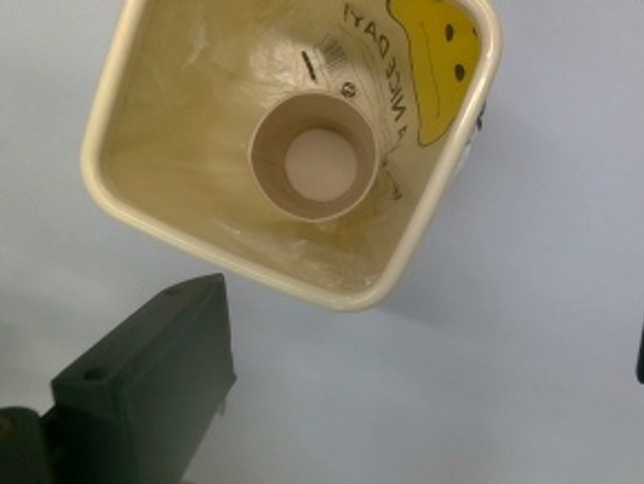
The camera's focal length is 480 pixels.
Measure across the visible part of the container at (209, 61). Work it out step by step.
True size: about 15.7 cm
Opposite edges: (110, 55), (455, 170)
Size in the image = sqrt((455 - 110)^2 + (170 - 55)^2) = 364 px
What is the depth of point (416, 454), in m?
0.411
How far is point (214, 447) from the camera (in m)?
0.403
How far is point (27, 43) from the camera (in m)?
0.334
